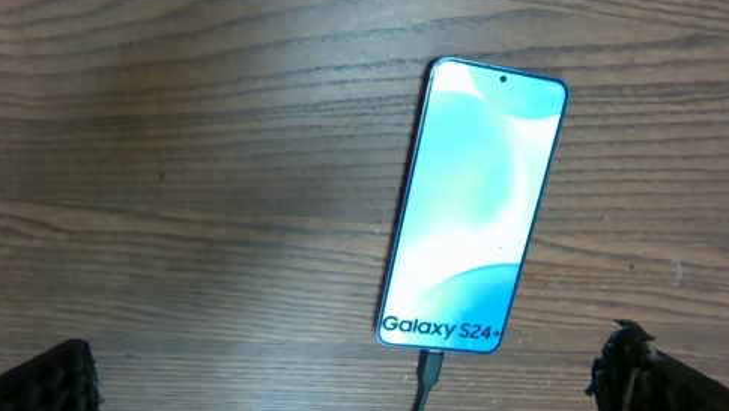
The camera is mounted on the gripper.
Between the spot at pixel x=614, y=307 and the spot at pixel x=565, y=66, which is further from where the shot was taken?
the spot at pixel x=614, y=307
how far between the spot at pixel x=657, y=340 and the spot at pixel x=666, y=387
28.5 cm
Give me the range from the camera to the spot at pixel x=143, y=234.
24.2 cm
